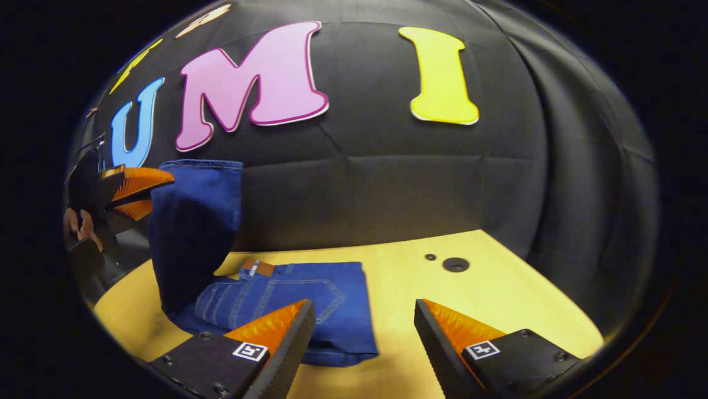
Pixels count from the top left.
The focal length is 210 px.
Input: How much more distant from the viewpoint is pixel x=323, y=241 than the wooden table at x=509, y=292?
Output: 22.9 cm
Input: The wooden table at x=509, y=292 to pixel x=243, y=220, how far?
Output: 54.5 cm
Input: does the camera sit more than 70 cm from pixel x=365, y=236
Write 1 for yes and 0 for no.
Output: 0
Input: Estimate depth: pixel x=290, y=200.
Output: 39.1 cm
